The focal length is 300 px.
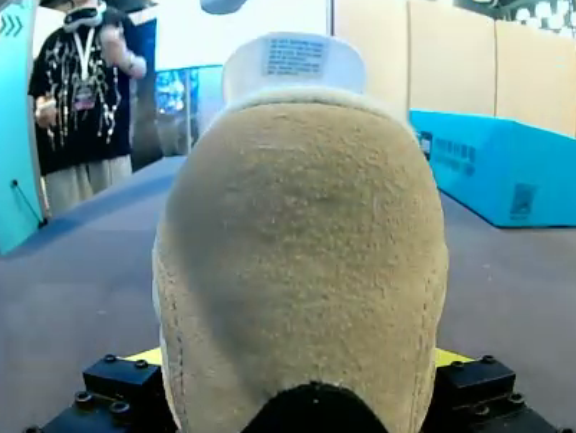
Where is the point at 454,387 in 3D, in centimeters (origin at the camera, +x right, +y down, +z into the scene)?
(4.5, 4.6, 6.3)

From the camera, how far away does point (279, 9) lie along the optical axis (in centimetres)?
152.9

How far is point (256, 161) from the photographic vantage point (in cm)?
6.1

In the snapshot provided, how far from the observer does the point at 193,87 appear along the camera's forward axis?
6.582 ft

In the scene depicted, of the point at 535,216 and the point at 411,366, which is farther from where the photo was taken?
the point at 535,216

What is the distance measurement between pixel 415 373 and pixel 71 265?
31.3cm

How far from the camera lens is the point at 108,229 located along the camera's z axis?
13.14 inches

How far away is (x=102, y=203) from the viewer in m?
0.439

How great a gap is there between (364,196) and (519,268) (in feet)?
0.905

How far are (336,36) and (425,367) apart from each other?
2044 mm

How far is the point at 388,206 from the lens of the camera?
0.062m

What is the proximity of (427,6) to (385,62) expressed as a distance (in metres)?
0.686

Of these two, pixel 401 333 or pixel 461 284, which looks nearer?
pixel 401 333

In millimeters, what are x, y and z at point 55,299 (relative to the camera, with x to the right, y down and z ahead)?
(-198, 67, 192)

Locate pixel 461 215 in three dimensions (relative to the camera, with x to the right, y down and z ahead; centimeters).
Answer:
(24.2, -0.4, 37.3)

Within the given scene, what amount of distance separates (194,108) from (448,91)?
193.4 centimetres

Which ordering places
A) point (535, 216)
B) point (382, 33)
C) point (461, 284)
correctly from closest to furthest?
1. point (461, 284)
2. point (535, 216)
3. point (382, 33)

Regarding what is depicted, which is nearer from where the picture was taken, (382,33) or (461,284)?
(461,284)

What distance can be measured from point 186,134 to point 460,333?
2.232 meters

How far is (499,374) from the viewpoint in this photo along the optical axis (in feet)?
0.207

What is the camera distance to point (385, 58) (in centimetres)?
183.8

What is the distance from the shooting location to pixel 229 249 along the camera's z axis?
6.0cm

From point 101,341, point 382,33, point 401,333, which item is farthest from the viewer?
point 382,33
